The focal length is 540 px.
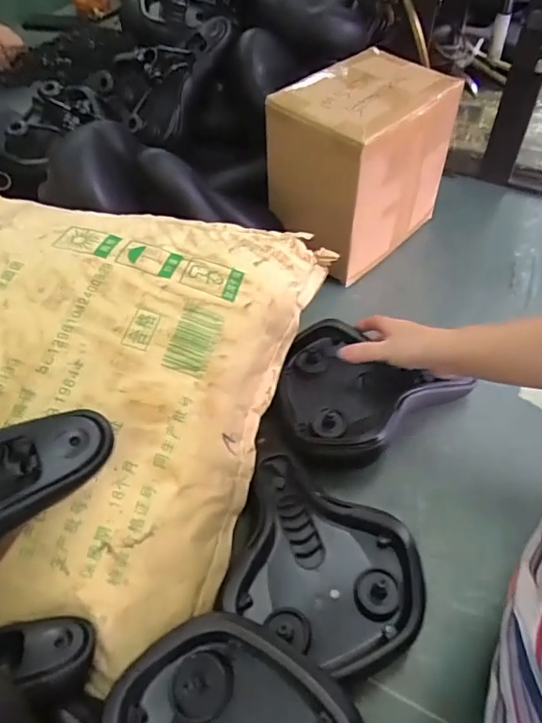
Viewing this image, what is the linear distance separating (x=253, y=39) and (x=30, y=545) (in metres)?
0.726

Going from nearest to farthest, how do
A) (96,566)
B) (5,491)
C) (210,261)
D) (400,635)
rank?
1. (5,491)
2. (96,566)
3. (400,635)
4. (210,261)

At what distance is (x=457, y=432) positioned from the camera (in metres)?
0.663

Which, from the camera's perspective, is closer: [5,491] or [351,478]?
[5,491]

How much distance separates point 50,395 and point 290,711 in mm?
294

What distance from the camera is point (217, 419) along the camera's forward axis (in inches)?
20.15

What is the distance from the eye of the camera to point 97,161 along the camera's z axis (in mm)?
656

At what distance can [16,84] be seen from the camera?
1.172m

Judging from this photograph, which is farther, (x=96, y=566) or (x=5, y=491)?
(x=96, y=566)

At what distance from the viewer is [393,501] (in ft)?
2.018

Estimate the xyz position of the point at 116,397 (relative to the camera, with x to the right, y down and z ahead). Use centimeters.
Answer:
(-12.7, 2.9, 46.7)

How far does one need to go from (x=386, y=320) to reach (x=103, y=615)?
1.321 feet

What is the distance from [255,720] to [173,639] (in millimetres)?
79

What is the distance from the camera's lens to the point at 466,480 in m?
0.623

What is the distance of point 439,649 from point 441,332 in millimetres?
304

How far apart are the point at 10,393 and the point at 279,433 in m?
0.273

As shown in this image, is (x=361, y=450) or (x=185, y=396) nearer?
(x=185, y=396)

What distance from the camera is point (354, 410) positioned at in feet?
2.054

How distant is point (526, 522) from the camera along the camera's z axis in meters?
0.583

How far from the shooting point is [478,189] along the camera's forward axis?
0.976 m

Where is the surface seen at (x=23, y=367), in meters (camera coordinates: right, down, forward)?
(-0.196, 0.003, 0.457)

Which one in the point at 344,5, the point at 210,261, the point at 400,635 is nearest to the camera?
the point at 400,635

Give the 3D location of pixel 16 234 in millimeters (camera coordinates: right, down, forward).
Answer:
(-239, -122, 531)
